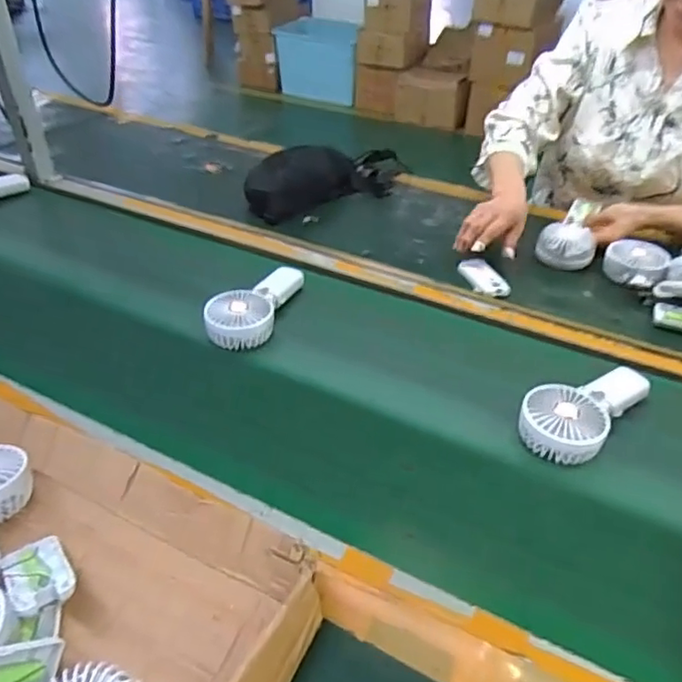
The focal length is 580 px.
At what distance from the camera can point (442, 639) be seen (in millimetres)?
468

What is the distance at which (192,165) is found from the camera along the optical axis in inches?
48.87

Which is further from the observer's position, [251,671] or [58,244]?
[58,244]

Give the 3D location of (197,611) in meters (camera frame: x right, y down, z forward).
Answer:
(-0.119, 0.223, 0.479)

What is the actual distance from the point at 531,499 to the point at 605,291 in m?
0.44

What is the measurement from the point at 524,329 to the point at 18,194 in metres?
0.96

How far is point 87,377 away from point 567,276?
71.6 centimetres

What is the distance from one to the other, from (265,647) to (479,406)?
1.214ft

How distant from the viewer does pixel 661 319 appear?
80.0 centimetres

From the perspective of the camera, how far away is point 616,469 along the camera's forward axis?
60.8 centimetres

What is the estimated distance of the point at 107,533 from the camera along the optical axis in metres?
0.53

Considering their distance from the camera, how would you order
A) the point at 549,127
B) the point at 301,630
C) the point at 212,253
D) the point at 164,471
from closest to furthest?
the point at 301,630
the point at 164,471
the point at 212,253
the point at 549,127

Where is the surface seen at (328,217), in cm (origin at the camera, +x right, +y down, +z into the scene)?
(-2.3, -22.5, 105.5)

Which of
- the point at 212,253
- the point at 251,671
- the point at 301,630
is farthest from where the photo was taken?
the point at 212,253

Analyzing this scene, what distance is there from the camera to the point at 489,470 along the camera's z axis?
60.0 cm

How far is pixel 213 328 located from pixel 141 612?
348 mm

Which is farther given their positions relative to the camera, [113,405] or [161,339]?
[161,339]

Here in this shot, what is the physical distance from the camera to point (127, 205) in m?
1.12

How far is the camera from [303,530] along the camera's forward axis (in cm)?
54.2

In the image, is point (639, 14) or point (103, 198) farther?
point (103, 198)

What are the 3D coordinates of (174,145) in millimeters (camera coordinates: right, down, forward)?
(-406, -475, 1413)

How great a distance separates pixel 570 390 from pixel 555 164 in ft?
2.09

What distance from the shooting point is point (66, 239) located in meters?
1.14
